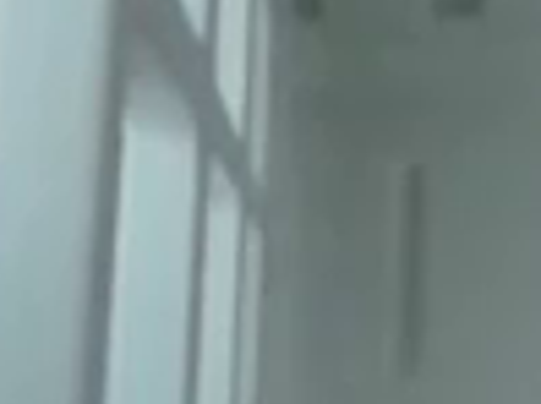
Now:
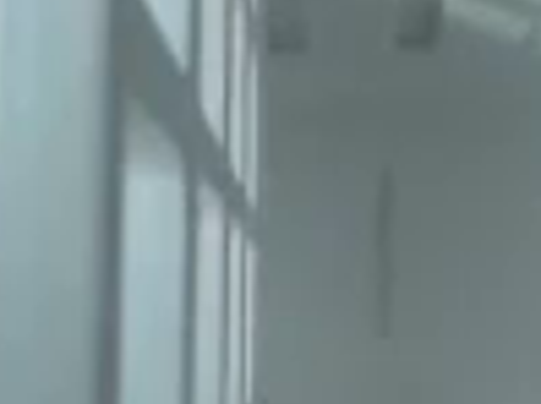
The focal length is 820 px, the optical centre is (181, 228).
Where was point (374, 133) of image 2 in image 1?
[402, 128]
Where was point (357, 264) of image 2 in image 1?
[378, 290]
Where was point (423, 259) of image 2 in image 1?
[460, 285]
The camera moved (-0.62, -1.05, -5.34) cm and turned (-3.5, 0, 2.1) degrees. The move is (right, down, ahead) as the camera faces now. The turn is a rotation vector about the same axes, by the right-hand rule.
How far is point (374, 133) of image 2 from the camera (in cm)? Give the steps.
Same point in image 1: (402, 128)
Lens distortion: small
Corrected for the turn = (402, 128) rotated by (3.5, 0, -2.1) degrees = (399, 69)
Parallax in y = 69 - 133 = -64 px
Pixels from centre = 69 - 228 = -159 px
Depth = (focal length * move down - pixels from centre * move ahead) / parallax = (820 * (-1.05) - (-159) * (-5.34)) / (-64) = (-861 - 849.06) / (-64) = -1710.06 / (-64) = 26.7 cm
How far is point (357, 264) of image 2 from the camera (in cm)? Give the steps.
Same point in image 1: (378, 290)
Lens distortion: small
Corrected for the turn = (378, 290) rotated by (3.5, 0, -2.1) degrees = (379, 233)
Parallax in y = 233 - 264 = -31 px
Pixels from centre = 233 - 228 = 5 px
Depth = (focal length * move down - pixels from centre * move ahead) / parallax = (820 * (-1.05) - 5 * (-5.34)) / (-31) = (-861 - (-26.7)) / (-31) = -834.3 / (-31) = 26.9 cm
